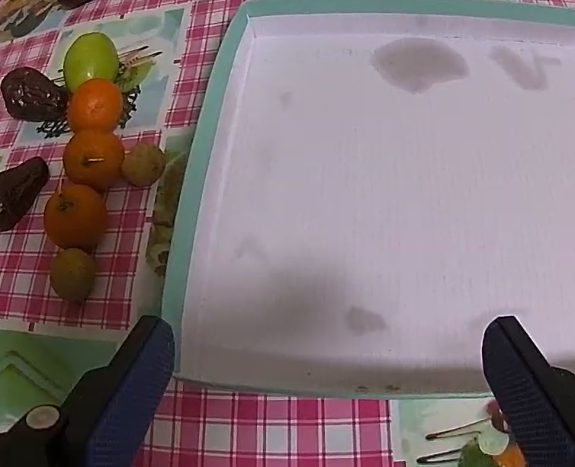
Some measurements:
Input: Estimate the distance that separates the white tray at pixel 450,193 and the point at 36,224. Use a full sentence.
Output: The segment joining the white tray at pixel 450,193 and the point at 36,224 has a length of 9.2 in.
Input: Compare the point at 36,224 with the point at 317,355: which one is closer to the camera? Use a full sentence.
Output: Between the point at 317,355 and the point at 36,224, the nearer to the camera turns out to be the point at 317,355.
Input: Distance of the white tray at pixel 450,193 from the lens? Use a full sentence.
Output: As far as I can tell, the white tray at pixel 450,193 is 8.7 in from the camera.
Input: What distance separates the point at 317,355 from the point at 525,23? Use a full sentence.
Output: The distance of the point at 317,355 from the point at 525,23 is about 9.5 in.
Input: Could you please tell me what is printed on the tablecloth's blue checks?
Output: The checks are pink and white, not blue.
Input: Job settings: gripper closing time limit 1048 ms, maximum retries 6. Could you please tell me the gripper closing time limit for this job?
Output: The gripper closing time limit is 1048 ms.
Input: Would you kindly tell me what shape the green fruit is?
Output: The green fruit is roughly round.
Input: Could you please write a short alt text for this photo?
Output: A gripper's two dark fingers hover over a table with assorted fruit beside a large, pale, flat surface.
